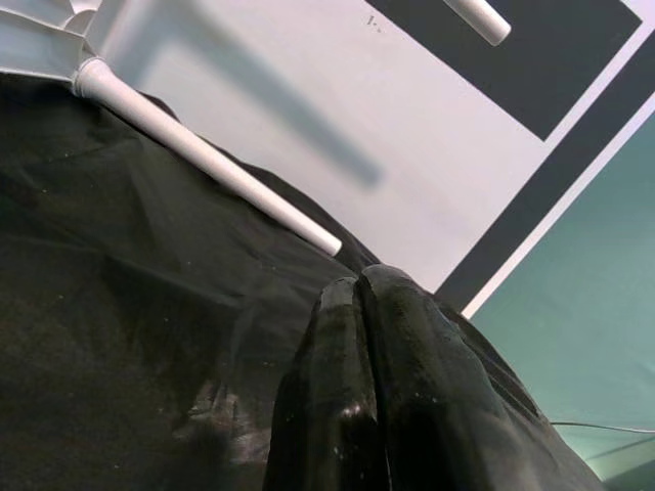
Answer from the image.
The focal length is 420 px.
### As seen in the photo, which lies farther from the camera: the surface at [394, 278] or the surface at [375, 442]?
the surface at [394, 278]

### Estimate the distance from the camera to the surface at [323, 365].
roughly 6.3 cm

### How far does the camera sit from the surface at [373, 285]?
roughly 7.8 cm

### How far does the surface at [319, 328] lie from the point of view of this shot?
roughly 7.1 cm

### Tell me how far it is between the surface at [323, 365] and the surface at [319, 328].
roughly 0.9 cm

